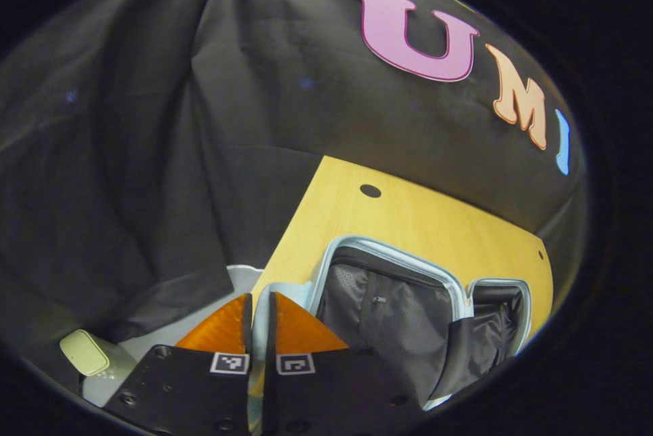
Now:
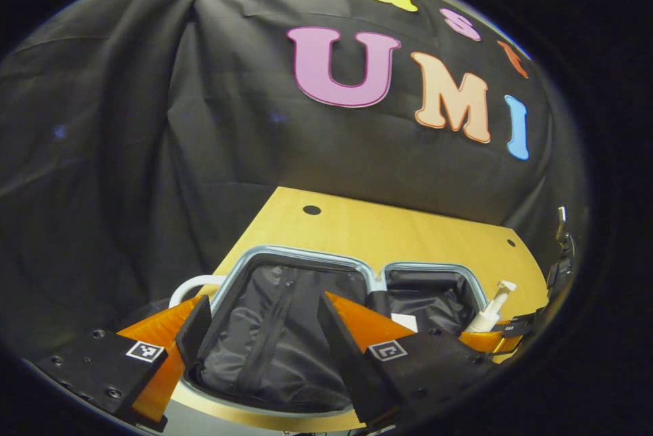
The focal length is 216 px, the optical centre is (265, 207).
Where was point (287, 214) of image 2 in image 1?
[342, 193]
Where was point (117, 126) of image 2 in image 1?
[125, 72]
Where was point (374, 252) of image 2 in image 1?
[444, 256]
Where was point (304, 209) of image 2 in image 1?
[361, 188]
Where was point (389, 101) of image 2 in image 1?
[467, 83]
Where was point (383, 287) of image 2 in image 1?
[471, 313]
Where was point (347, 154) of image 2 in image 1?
[414, 129]
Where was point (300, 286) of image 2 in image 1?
[384, 310]
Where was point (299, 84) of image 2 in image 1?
[368, 44]
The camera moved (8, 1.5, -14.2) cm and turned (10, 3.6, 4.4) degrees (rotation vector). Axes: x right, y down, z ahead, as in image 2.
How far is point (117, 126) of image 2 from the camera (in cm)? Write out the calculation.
Same point in image 1: (125, 72)
Lens distortion: too large to triangulate
Depth by eye: about 45.6 cm
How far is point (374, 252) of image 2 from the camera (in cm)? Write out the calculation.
Same point in image 1: (444, 256)
Lens distortion: too large to triangulate
Depth by eye: about 45.2 cm
